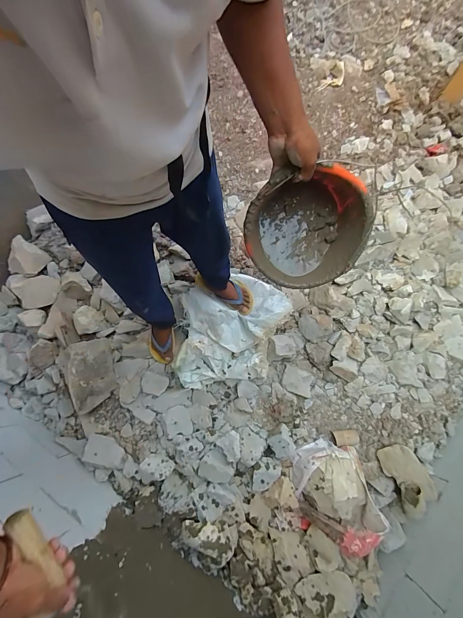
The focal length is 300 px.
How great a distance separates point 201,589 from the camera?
38.94 inches

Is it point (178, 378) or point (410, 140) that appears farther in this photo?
point (410, 140)

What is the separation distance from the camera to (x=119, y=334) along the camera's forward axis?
132.0cm

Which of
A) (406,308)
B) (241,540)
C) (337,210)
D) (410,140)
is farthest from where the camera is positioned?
(410,140)

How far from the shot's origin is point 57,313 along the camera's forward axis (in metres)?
1.361

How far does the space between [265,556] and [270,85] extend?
1413mm

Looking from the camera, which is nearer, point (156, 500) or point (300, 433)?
point (156, 500)

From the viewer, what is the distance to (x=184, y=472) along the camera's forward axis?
117.6 centimetres

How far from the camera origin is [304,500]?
115.8 cm

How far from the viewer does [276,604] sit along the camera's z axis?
1.029 m

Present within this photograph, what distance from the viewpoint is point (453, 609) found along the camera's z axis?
836mm

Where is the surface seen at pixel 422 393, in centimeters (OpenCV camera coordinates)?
(80.9, 36.0, 126.4)

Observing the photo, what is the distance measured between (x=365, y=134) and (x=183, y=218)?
4.791ft

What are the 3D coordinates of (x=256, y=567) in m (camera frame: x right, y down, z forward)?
(0.093, 0.948, 1.093)

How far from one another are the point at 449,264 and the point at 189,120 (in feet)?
4.865

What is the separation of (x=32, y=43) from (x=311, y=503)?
4.558ft

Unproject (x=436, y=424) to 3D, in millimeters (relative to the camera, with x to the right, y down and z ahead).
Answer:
(851, 478, 1236)

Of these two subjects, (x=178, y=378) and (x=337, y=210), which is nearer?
(x=337, y=210)

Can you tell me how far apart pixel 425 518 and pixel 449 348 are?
2.214 feet

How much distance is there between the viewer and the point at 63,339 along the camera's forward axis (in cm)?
131.2

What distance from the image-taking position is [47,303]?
1351mm

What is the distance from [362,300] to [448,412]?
57.6 cm

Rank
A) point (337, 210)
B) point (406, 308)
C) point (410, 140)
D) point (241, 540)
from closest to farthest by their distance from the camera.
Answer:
point (337, 210) < point (241, 540) < point (406, 308) < point (410, 140)
